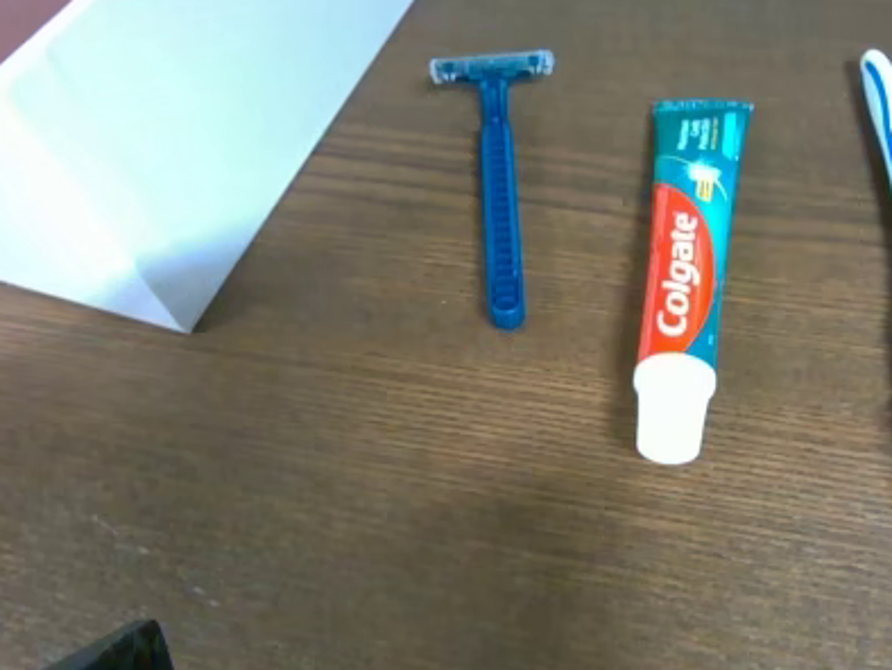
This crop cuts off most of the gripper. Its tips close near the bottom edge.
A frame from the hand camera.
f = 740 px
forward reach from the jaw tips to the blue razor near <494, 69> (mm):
234
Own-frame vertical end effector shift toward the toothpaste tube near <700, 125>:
up
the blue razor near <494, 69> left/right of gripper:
left
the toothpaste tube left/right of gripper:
right
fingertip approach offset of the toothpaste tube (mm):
194
